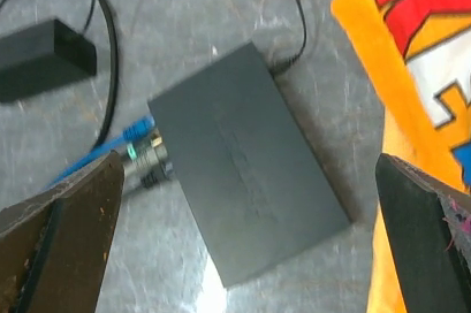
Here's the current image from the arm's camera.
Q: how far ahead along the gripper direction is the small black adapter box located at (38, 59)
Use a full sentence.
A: Ignoring sideways offset, the small black adapter box located at (38, 59) is ahead of the fingertips along the approach axis by 7.4 in.
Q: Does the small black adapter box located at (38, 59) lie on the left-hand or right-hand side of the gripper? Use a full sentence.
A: To grasp the small black adapter box located at (38, 59), the jaws have to slide left.
